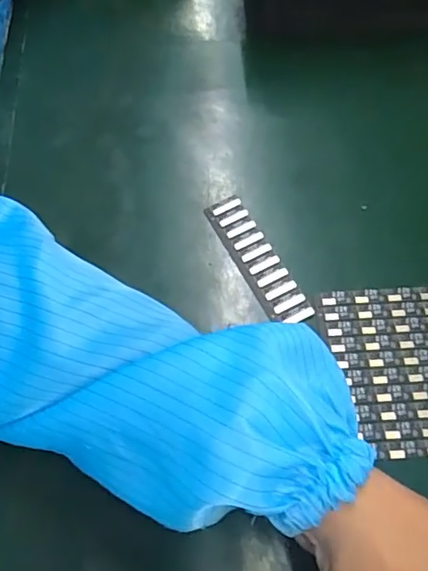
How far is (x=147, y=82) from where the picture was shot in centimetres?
41.7

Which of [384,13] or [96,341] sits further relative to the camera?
[384,13]

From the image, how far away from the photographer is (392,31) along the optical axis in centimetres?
41.7

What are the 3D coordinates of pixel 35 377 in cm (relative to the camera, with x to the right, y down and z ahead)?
(-7.5, 3.9, 22.1)

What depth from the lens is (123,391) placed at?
0.205 m

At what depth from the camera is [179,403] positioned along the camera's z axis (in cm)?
19.7

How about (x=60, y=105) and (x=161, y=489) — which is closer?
(x=161, y=489)

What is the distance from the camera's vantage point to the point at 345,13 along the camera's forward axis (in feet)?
1.327

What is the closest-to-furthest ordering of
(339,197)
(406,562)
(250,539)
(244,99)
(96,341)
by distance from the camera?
(406,562), (96,341), (250,539), (339,197), (244,99)

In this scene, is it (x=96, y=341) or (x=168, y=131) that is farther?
(x=168, y=131)

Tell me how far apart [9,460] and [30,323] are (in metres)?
0.094

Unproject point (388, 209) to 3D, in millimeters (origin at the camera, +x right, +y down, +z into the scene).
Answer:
(115, -50, 354)

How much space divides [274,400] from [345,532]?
0.052 meters

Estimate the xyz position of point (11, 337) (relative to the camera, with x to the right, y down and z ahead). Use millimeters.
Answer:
(-89, 23, 231)

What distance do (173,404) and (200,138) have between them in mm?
237

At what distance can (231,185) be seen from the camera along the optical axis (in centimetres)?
35.9

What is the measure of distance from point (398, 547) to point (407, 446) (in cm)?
10.0

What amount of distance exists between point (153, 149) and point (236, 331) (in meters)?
0.202

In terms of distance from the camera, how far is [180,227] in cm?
34.6

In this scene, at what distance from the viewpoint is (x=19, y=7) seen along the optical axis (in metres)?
0.451

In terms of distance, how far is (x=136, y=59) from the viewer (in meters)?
0.433

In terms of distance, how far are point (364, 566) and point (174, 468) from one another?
0.075m

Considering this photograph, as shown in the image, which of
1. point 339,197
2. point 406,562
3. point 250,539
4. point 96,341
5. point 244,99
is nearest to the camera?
point 406,562
